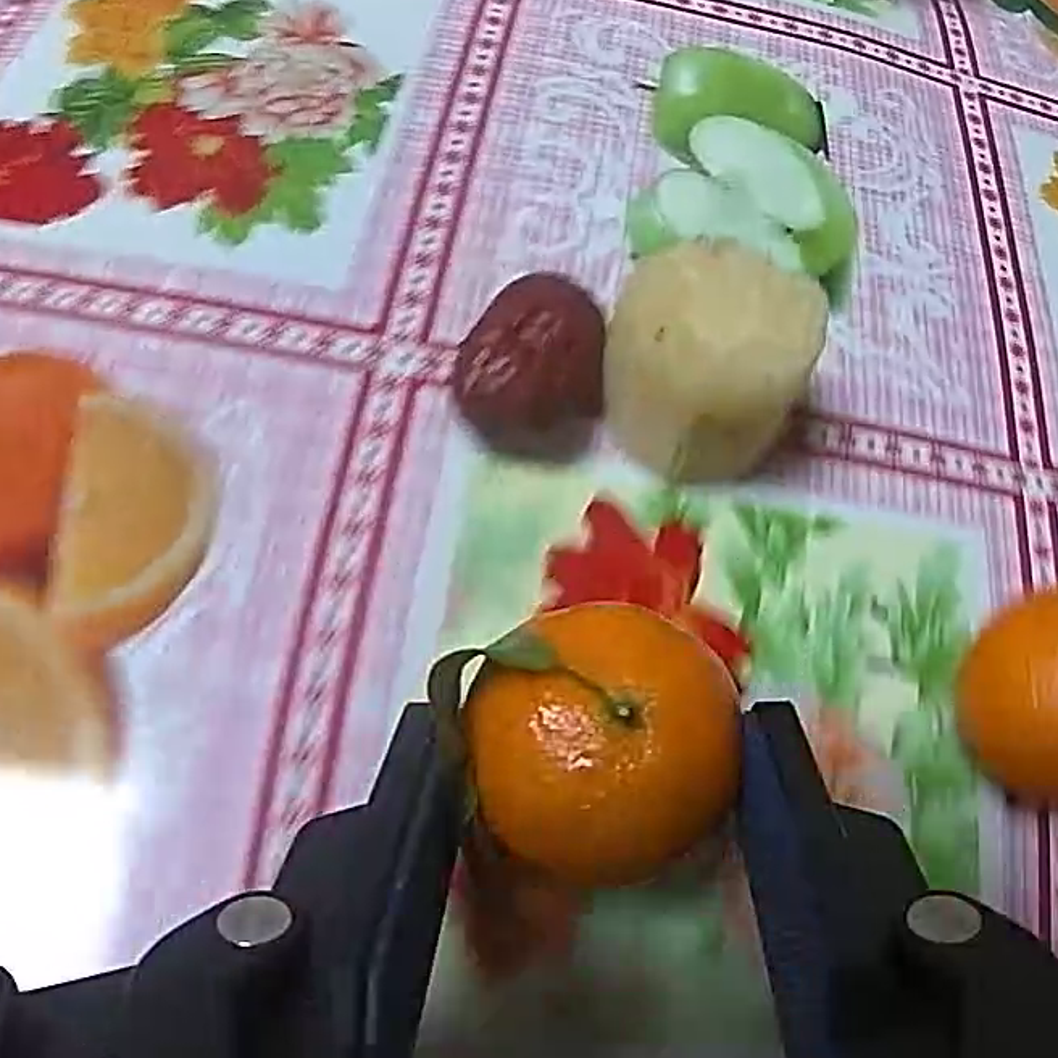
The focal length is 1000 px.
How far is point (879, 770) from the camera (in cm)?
15.0
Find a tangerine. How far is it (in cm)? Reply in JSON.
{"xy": [605, 760], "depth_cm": 10.4}
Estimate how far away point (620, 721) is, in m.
0.105
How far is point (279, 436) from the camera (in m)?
0.160
